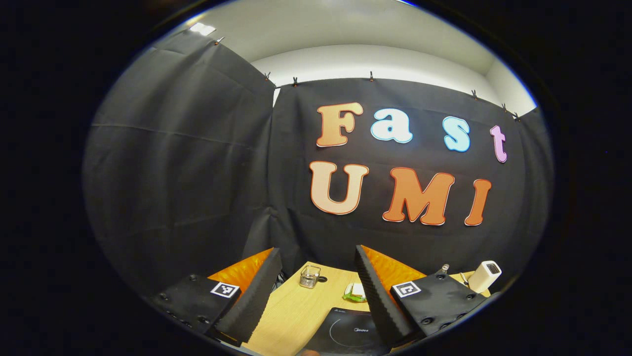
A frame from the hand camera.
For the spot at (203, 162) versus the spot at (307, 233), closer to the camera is the spot at (203, 162).
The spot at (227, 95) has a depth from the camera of 23in.
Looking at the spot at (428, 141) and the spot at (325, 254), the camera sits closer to the spot at (428, 141).
